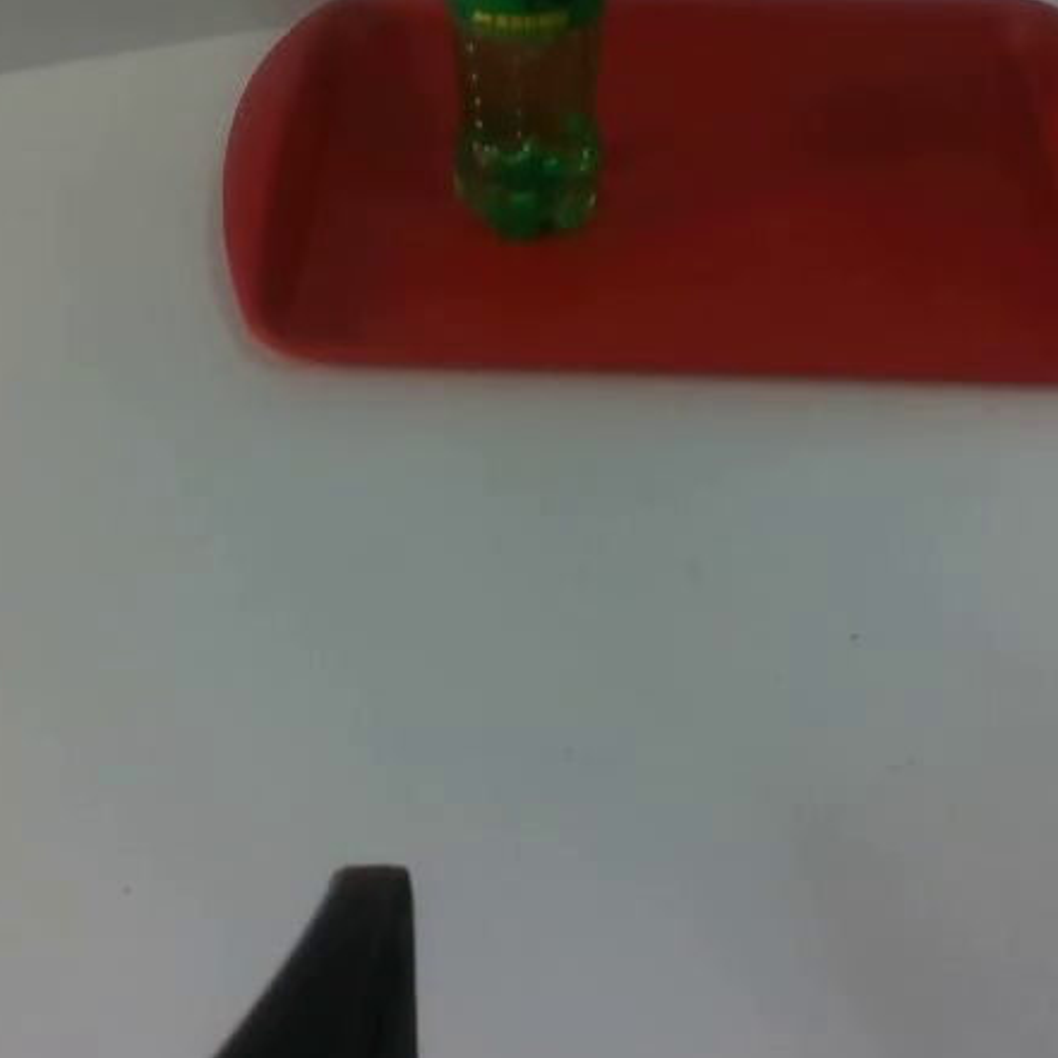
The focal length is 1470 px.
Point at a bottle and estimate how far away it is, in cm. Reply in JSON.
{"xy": [526, 13], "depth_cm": 53.6}
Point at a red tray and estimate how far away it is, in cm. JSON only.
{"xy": [862, 185], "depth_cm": 63.2}
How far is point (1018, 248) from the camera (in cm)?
60.3
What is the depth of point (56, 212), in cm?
64.8
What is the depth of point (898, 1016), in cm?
40.8
